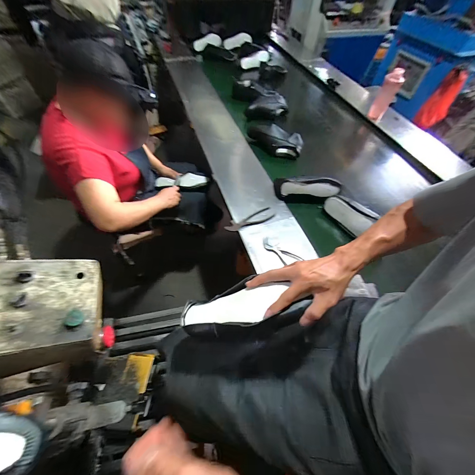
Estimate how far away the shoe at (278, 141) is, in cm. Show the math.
Edges: (247, 128), (301, 151)
Actual size across the line of sight ≈ 28.8 cm
Apparent size = √((301 − 247)² + (151 − 128)²) = 59 px
Focal length ≈ 220 px
Depth = focal length × actual size / apparent size = 220 × 28.8 / 59 = 107.4 cm
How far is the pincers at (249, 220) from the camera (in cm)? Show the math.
Edges: (227, 230), (273, 211)
Actual size across the line of sight ≈ 18.7 cm
Apparent size = √((273 − 227)² + (230 − 211)²) = 50 px
Depth = focal length × actual size / apparent size = 220 × 18.7 / 50 = 82.3 cm
